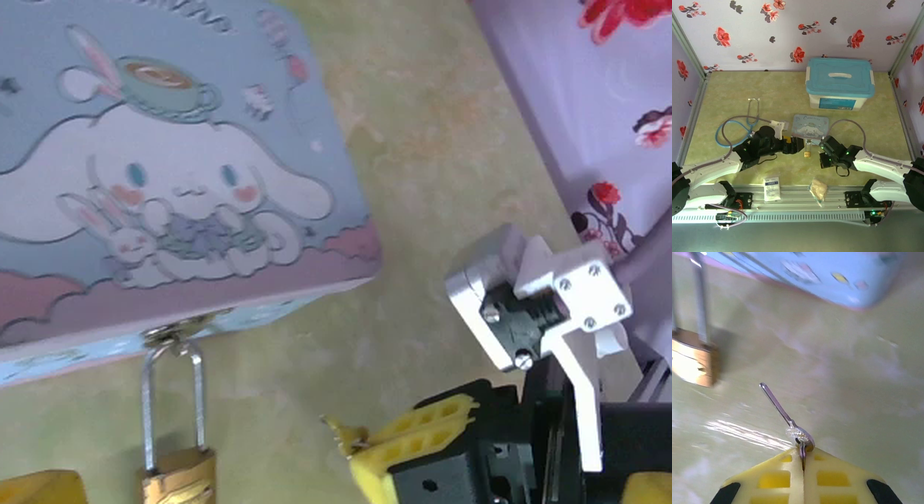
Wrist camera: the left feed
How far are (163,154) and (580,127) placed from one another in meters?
0.574

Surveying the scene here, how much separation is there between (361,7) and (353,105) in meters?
0.109

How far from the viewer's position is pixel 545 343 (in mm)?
174

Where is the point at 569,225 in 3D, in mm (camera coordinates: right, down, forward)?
(240, -27, 594)

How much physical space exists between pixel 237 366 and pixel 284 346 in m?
0.031

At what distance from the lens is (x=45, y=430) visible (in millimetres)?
203

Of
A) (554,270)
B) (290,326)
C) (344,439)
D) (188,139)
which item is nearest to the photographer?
(554,270)

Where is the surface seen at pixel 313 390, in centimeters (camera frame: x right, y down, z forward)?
(-1.1, 7.0, 29.0)

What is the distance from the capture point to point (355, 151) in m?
0.390

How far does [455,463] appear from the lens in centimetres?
20.3

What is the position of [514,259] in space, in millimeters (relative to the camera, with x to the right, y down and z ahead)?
(61, 3, 196)

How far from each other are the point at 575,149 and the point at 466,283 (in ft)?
1.739

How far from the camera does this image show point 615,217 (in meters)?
0.644

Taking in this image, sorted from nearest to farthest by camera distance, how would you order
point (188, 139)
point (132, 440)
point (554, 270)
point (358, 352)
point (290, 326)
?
point (554, 270), point (188, 139), point (132, 440), point (290, 326), point (358, 352)

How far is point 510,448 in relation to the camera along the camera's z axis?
0.199 meters

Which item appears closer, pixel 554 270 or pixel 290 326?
pixel 554 270

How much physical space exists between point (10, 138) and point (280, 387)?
0.539 feet

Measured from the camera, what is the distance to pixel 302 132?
0.240 meters

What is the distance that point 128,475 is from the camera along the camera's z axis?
0.706 ft

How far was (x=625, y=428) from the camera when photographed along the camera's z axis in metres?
0.194

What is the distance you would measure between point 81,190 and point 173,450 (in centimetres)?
11.7

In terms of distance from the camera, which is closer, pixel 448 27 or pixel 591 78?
pixel 448 27

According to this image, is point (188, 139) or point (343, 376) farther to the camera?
point (343, 376)
